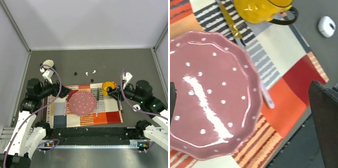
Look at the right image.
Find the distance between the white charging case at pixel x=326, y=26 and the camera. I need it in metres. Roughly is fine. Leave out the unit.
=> 0.58
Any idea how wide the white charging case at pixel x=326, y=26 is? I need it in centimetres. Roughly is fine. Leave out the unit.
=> 5
